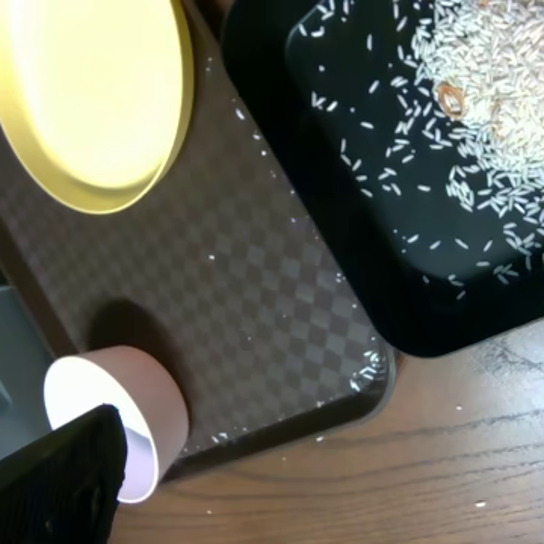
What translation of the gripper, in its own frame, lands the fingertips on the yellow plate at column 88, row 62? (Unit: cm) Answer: Left: 16.0 centimeters, up: 6.2 centimeters and forward: 27.2 centimeters
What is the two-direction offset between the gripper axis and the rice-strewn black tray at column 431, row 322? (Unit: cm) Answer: Right: 5.0 centimeters and down: 5.6 centimeters
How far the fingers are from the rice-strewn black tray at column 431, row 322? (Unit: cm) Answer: Around 16.2 centimeters
